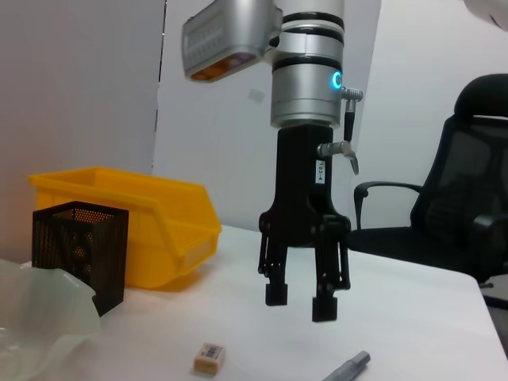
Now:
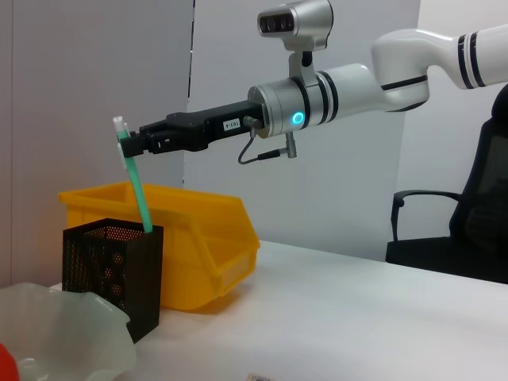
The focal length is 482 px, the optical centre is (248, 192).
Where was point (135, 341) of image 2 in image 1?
[100, 315]
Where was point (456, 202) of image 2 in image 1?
[418, 194]
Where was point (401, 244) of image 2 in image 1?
[363, 232]
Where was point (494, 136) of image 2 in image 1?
[457, 132]
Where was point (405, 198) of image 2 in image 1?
[369, 189]
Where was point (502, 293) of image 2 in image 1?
[443, 277]
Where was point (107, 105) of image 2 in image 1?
[78, 92]
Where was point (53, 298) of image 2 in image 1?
[23, 273]
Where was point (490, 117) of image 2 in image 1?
[452, 114]
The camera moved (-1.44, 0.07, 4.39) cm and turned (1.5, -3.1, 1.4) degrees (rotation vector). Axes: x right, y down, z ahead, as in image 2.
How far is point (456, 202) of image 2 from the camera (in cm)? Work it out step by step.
Same point in image 1: (418, 194)
Lens distortion: small
Without the rotation = (418, 194) rotated by (-1.5, 3.1, -1.4) degrees = (448, 202)
Disparity in x = 448 − 456 = -8 px, too small to triangulate
Depth ≈ 229.2 cm
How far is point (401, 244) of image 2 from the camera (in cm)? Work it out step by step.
Same point in image 1: (363, 232)
Lens distortion: small
Without the rotation = (363, 232) rotated by (-1.5, 3.1, -1.4) degrees = (392, 242)
Disparity in x = 392 − 401 = -9 px, too small to triangulate
Depth ≈ 206.9 cm
